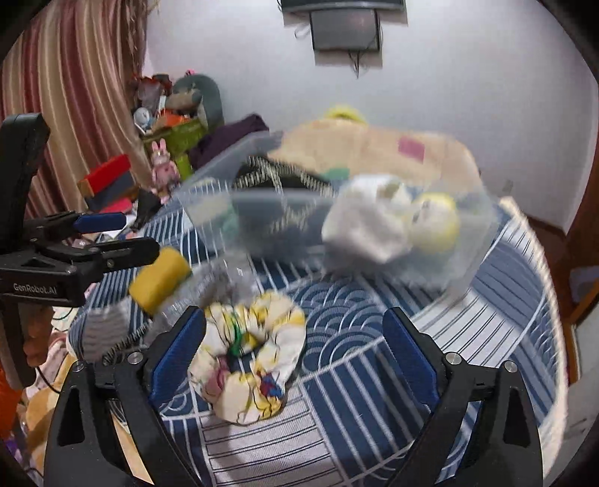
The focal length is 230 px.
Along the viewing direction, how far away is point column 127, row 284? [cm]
That's 21.8 centimeters.
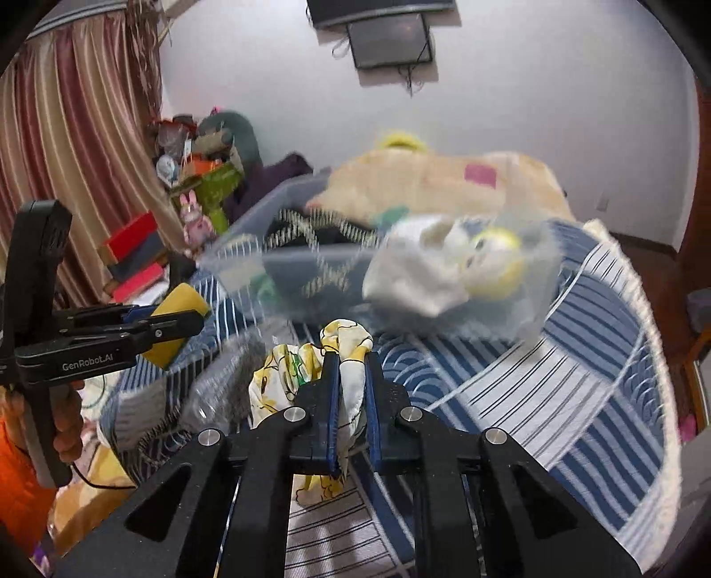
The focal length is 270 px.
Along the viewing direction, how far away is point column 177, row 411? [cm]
That's 18.5 centimeters.
